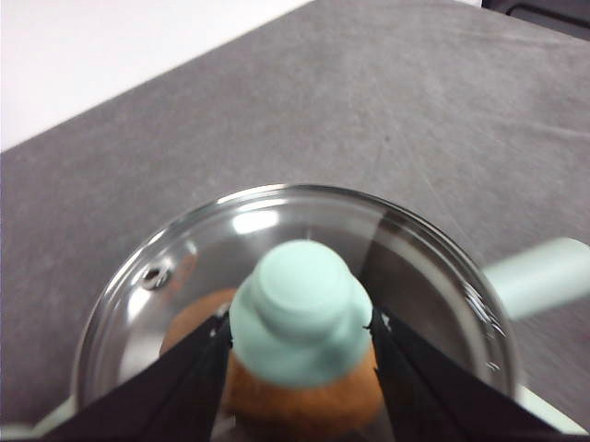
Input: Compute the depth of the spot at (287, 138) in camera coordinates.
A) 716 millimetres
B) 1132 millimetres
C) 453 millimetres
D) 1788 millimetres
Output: C
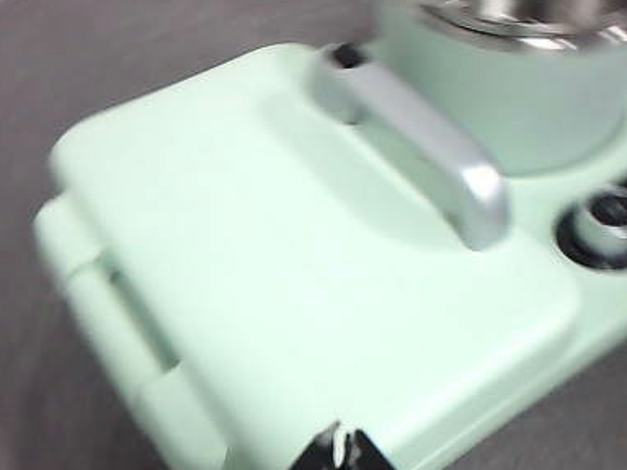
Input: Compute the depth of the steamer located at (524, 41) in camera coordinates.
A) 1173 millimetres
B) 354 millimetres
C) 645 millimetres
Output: B
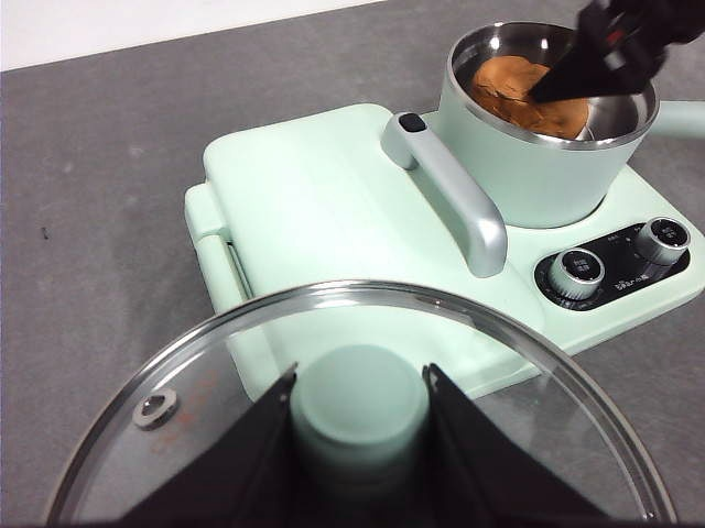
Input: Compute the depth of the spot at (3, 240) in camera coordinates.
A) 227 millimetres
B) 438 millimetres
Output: B
